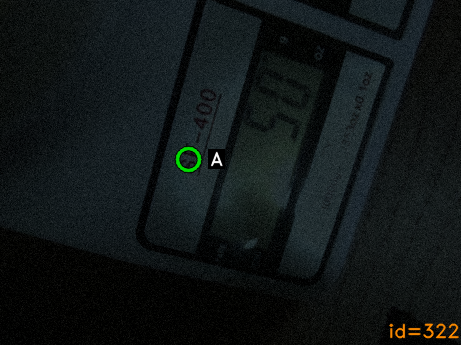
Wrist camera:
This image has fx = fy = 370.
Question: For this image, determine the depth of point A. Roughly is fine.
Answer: 4 inches

